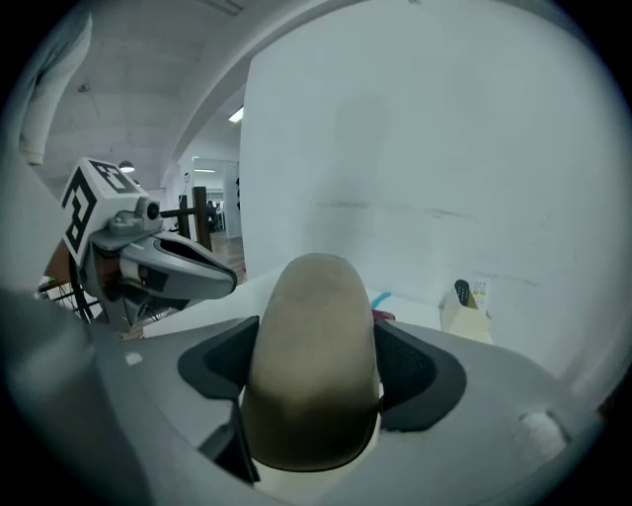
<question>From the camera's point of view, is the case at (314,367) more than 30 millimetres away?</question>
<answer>yes</answer>
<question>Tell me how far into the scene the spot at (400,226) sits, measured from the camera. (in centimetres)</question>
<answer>40.5 centimetres</answer>
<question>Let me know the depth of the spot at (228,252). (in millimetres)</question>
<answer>3057 millimetres</answer>
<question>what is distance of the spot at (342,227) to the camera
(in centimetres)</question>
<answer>51.0 centimetres</answer>
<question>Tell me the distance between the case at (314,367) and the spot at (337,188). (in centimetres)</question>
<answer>50.8 centimetres</answer>
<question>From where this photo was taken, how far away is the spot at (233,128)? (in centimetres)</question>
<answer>303.5 centimetres</answer>
